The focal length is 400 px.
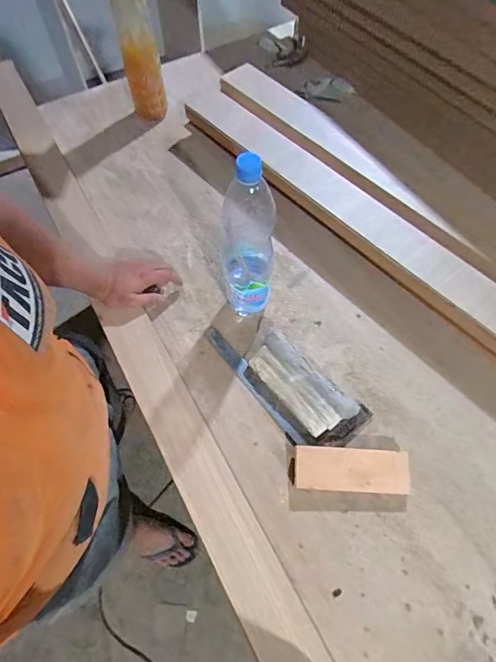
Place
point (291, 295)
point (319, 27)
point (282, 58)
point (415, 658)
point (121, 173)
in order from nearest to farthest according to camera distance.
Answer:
1. point (415, 658)
2. point (291, 295)
3. point (121, 173)
4. point (319, 27)
5. point (282, 58)

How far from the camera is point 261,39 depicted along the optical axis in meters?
1.346

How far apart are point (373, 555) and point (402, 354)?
1.111 feet

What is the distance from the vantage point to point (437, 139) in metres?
0.957

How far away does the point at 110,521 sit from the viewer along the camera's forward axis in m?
0.615

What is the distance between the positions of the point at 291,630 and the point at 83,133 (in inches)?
45.17

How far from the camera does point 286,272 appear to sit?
0.809 meters

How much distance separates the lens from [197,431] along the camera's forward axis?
0.622 metres

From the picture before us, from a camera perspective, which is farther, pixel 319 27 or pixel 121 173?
pixel 319 27

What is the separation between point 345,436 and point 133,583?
0.982 m

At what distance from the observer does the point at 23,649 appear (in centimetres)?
117.4

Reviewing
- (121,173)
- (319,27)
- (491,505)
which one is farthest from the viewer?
(319,27)

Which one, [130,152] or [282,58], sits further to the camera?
[282,58]

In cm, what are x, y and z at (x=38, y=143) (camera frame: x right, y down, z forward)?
(-52.2, -46.6, 98.9)

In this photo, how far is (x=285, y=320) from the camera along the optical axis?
767mm

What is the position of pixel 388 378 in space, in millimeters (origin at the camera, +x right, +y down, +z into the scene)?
(249, 84, 706)

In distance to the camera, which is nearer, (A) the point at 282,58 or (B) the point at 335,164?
(B) the point at 335,164

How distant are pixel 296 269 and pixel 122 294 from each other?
0.347 metres

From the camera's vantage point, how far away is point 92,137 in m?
1.037

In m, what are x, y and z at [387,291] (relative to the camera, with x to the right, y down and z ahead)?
(0.277, -0.079, 0.791)

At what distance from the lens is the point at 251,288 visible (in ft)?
2.203

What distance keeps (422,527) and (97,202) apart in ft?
3.015

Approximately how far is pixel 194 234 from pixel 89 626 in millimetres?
1235
